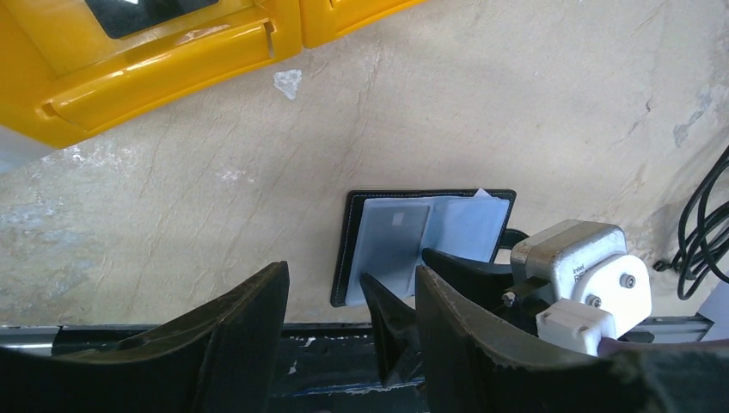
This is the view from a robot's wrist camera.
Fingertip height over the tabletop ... 11.4 centimeters.
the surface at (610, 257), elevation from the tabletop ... 15.7 centimeters.
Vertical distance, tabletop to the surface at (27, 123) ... 5.0 centimeters.
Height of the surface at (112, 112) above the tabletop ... 3.9 centimeters.
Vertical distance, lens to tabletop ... 22.8 centimeters.
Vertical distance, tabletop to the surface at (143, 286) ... 0.0 centimeters.
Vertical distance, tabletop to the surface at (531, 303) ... 15.2 centimeters.
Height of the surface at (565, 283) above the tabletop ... 15.8 centimeters.
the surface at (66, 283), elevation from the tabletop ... 0.0 centimeters.
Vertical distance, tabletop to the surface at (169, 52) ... 4.7 centimeters.
